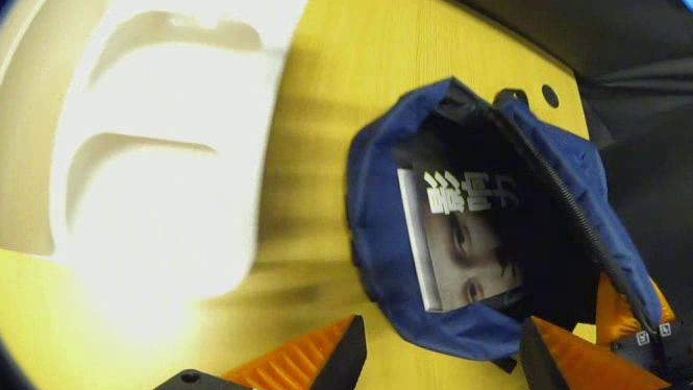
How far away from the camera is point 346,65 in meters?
0.354

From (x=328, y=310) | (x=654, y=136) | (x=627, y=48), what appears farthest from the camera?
(x=654, y=136)

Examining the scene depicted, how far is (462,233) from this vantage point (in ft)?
1.026

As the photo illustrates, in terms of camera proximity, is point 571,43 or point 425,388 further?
point 571,43

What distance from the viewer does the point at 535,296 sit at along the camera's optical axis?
0.316 m

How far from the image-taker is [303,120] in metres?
0.324

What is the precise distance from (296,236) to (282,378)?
20.8cm

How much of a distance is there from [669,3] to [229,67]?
1.921ft

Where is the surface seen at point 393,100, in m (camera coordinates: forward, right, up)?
(0.369, 0.050, 0.123)

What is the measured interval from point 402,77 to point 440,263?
9.89 inches

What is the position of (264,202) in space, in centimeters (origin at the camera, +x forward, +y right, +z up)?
(29.7, -7.6, -0.8)

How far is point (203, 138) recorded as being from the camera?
14.1 cm

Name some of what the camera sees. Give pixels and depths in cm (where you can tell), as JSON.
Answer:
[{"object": "white bookshelf", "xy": [148, 101]}, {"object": "blue schoolbag", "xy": [382, 258], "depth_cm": 29.9}, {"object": "book", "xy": [462, 247], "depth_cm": 30.9}, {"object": "yellow wooden table", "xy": [367, 48], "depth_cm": 37.0}]

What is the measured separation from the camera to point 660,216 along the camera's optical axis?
55.8 centimetres

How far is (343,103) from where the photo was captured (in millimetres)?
344

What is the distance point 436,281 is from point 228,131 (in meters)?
0.237

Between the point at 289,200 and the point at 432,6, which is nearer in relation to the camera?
the point at 289,200

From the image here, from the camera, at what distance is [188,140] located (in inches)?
5.50
